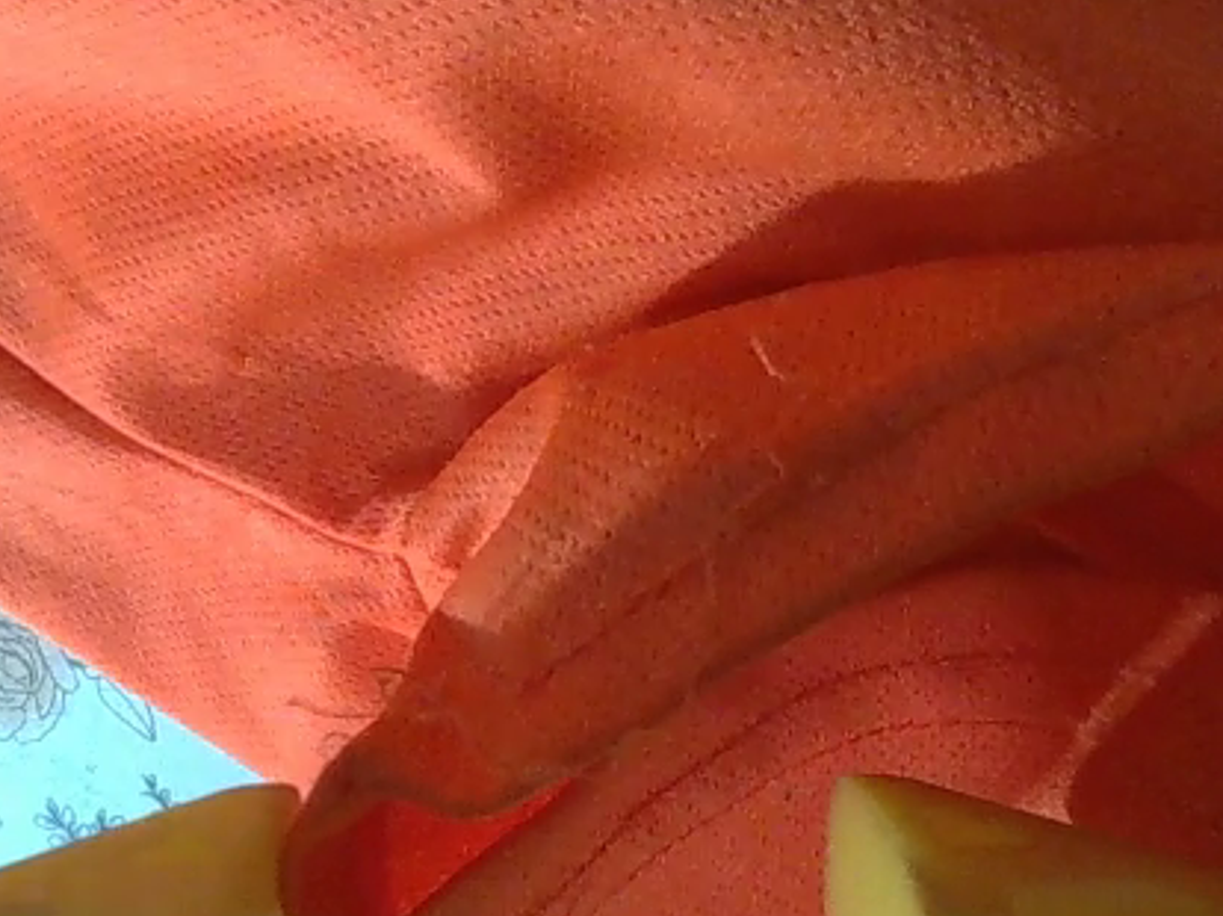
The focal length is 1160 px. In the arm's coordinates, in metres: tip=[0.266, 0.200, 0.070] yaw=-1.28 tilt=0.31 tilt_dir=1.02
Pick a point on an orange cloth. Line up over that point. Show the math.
Orange cloth: pixel (745, 249)
Spot straight below the gripper: (587, 786)
Gap right in the image ≈ 0.013 m
Gap up in the image ≈ 0.046 m
Image right, in the arm's axes = (cos(yaw), sin(yaw)) = (cos(-1.28), sin(-1.28)) = (0.287, -0.958)
Image up, in the arm's axes = (-sin(yaw), cos(yaw)) = (0.958, 0.287)
Move = gap right × image right + gap up × image up = 0.013 × (0.287, -0.958) + 0.046 × (0.958, 0.287) = (0.048, 0.001) m
Target = tip + move = (0.266, 0.200) + (0.048, 0.001) = (0.314, 0.201) m
Distance to move = √(0.048² + 0.001²) = 0.048 m
Lined up to begin with (within 0.02 m)? 0.048 ≥ 0.02, so no
